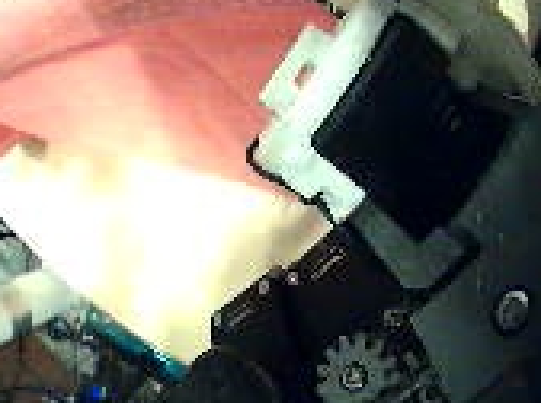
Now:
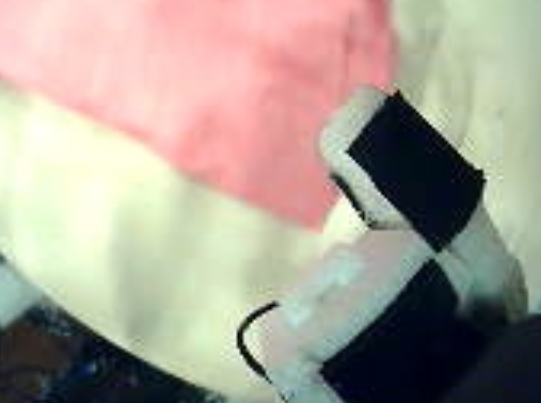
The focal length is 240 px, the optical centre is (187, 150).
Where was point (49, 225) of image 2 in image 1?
[106, 226]
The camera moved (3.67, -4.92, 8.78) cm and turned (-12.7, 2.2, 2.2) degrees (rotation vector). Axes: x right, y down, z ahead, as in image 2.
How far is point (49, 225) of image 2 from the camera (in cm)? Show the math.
In image 1: (106, 226)
Lens distortion: too large to triangulate
Depth by eye ≈ 25.7 cm
